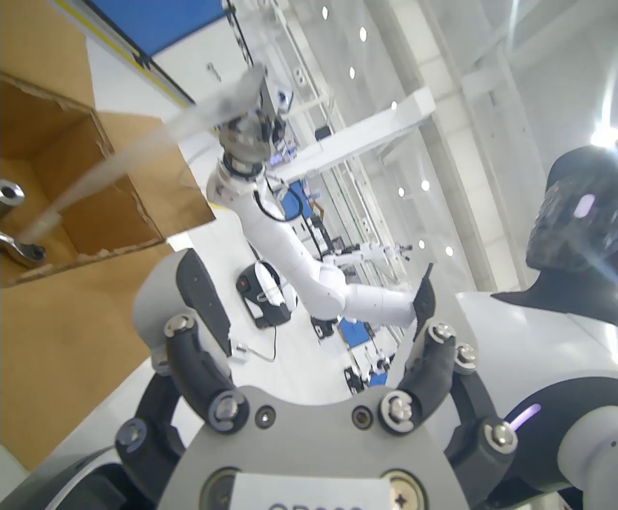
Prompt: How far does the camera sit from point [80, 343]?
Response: 19.0 cm

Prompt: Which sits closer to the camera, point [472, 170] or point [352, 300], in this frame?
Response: Point [352, 300]

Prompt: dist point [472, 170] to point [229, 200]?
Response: 816.4 cm

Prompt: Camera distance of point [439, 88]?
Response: 615.1 cm

